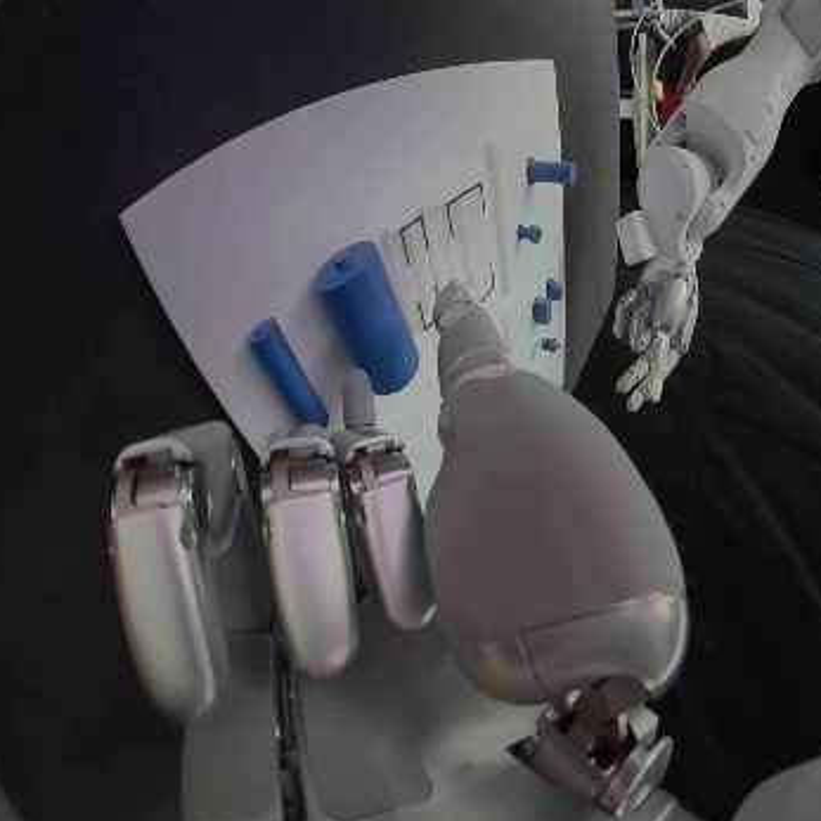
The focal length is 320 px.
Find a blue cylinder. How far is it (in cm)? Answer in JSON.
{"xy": [353, 287], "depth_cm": 12.9}
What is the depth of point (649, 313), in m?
0.38
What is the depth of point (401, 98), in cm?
15.3
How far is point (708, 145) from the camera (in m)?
0.25
